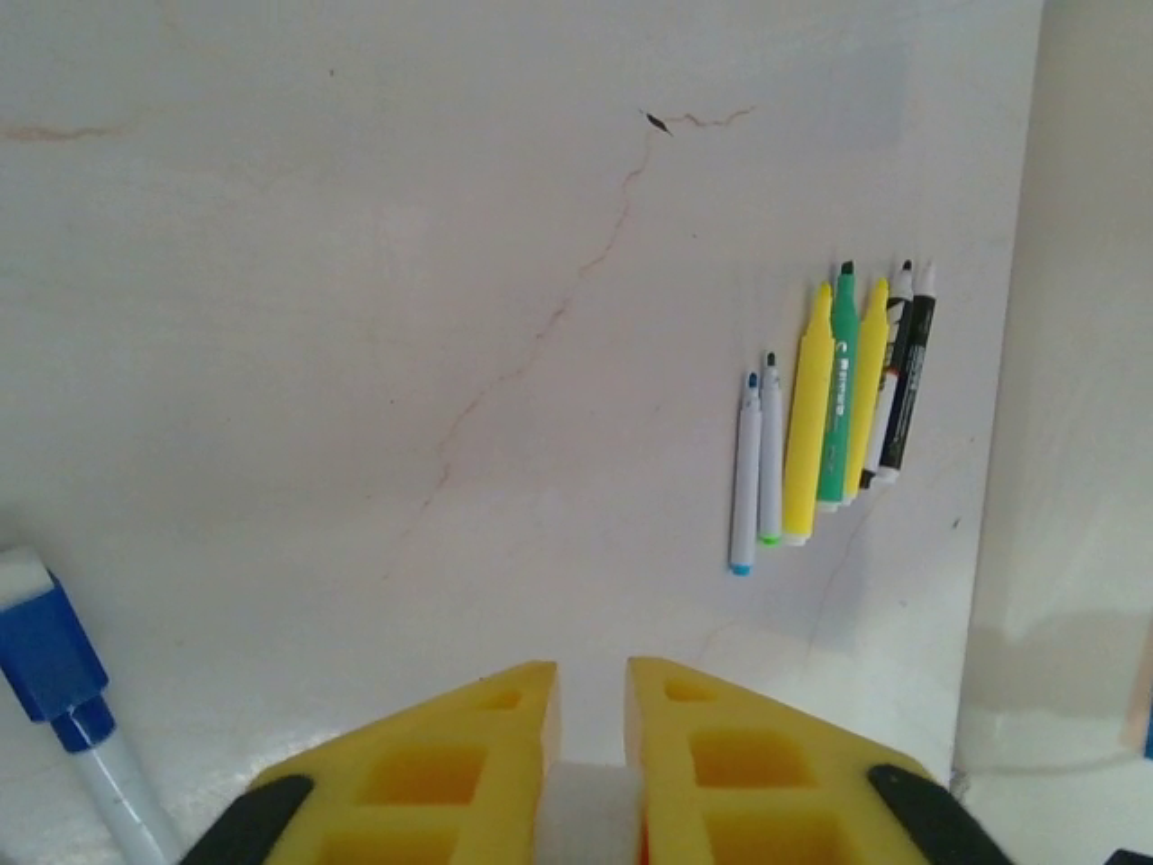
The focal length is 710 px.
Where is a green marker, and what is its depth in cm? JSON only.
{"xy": [835, 455], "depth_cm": 34.6}
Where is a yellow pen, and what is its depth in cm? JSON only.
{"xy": [815, 364], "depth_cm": 32.9}
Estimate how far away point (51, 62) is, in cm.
12.6
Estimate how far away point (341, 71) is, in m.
0.163
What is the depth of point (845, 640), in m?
0.417
